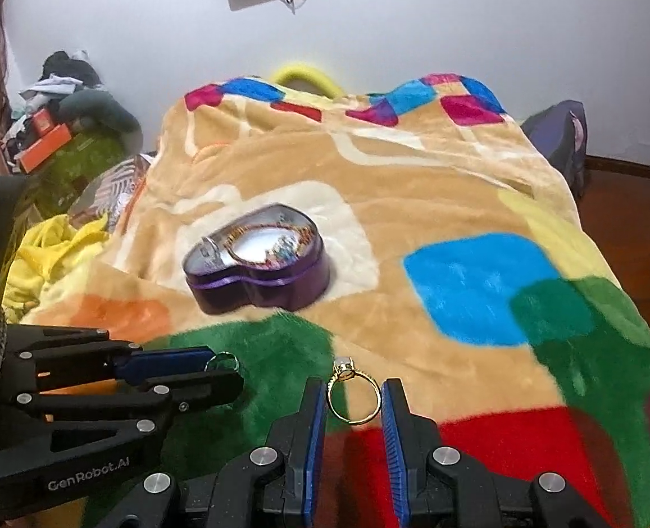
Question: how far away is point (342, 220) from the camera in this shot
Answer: 29 centimetres

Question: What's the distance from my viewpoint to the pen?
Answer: The camera can't see the pen from here.

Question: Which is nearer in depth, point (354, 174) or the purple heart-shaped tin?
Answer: the purple heart-shaped tin

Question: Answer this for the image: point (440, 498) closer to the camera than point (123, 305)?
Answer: yes

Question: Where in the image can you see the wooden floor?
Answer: (640, 226)

